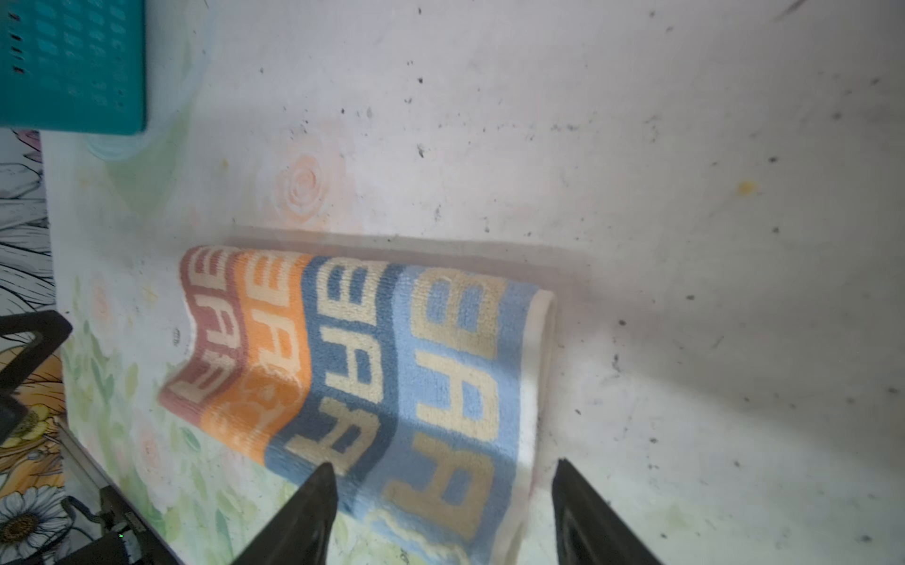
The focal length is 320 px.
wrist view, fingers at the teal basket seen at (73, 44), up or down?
Up

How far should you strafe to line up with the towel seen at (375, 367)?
1.3 inches left

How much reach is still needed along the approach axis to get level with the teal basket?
8.9 inches

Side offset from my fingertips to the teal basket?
10.5 inches left

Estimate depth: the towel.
6.4 inches

